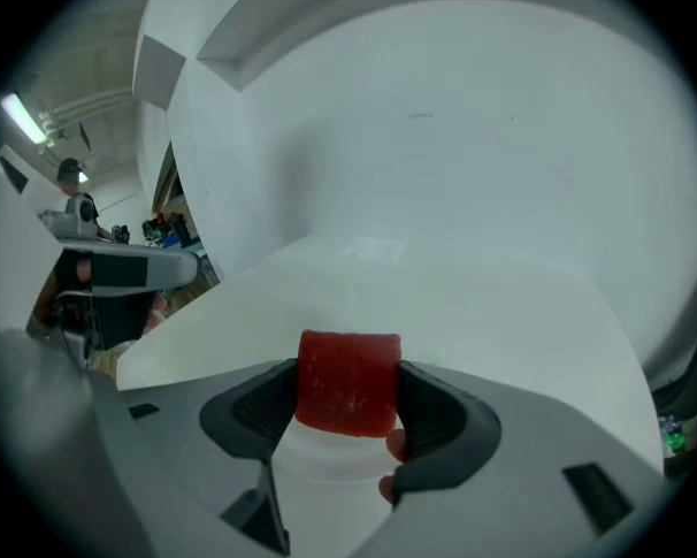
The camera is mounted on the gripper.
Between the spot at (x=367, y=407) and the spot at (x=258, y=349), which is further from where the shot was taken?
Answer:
The spot at (x=258, y=349), I'd say.
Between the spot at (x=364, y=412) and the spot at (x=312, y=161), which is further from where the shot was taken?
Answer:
The spot at (x=312, y=161), I'd say.
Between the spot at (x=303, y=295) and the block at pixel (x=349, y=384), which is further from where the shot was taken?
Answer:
The spot at (x=303, y=295), I'd say.
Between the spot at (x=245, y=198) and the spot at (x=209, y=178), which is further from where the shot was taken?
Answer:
The spot at (x=245, y=198), I'd say.
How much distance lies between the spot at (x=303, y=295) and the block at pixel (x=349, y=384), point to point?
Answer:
About 217 millimetres.
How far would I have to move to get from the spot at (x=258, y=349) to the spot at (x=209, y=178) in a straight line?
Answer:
It's about 565 millimetres.
